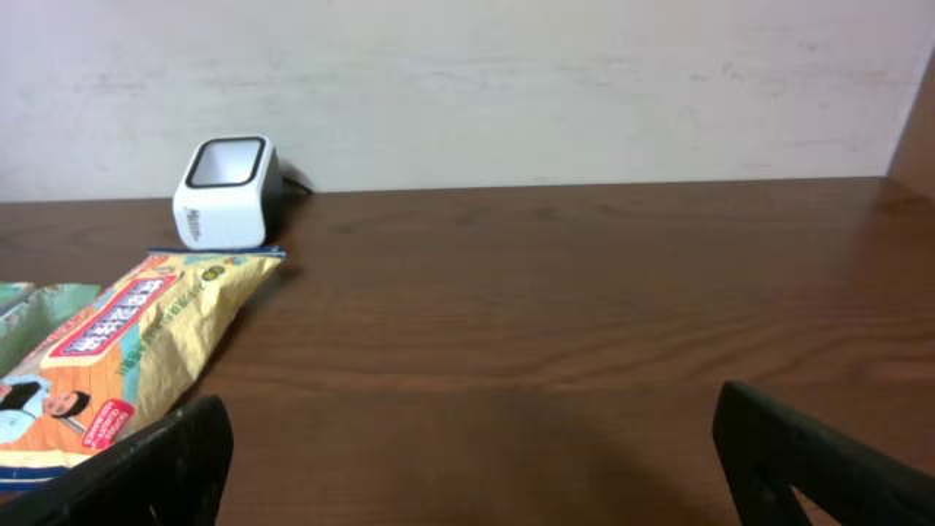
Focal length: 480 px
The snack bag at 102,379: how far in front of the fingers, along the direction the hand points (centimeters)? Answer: 15.1 cm
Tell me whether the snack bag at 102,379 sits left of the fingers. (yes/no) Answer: yes
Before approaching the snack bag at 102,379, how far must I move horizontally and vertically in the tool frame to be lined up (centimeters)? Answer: 21.5 cm to the left, then 10.9 cm down
